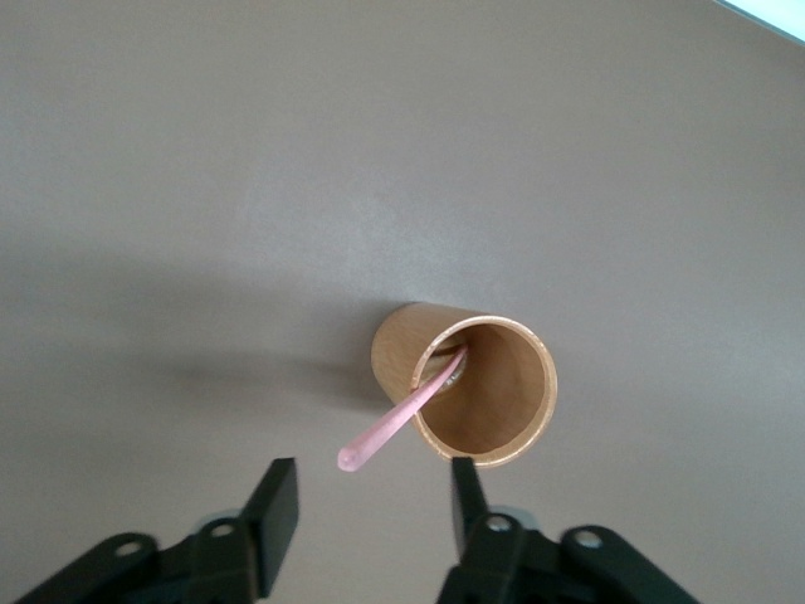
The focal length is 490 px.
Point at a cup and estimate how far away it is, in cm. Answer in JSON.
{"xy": [491, 412], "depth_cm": 28.7}
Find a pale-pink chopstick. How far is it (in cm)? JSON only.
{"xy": [356, 453], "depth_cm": 17.8}
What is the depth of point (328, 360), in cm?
34.0
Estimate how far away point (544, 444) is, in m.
0.383
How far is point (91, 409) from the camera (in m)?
0.308
